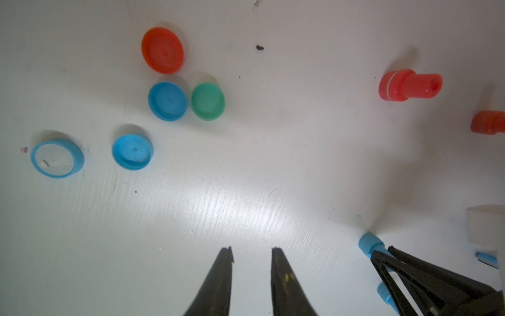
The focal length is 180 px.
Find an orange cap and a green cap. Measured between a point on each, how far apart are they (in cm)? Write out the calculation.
Orange cap: at (162, 49), depth ~ 12.3 cm
Green cap: at (207, 101), depth ~ 13.8 cm
Offset across the image ~ 4.1 cm
Depth offset = 13.8 - 12.3 = 1.5 cm
Distance = sqrt(offset across the image**2 + depth offset**2) = sqrt(4.1**2 + 1.5**2) = 4.4 cm
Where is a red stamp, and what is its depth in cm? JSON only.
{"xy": [409, 85], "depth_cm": 15.1}
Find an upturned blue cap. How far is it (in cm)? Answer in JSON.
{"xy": [57, 158], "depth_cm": 12.4}
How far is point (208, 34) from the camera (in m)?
0.128
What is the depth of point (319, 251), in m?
0.218
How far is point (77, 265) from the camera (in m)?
0.155
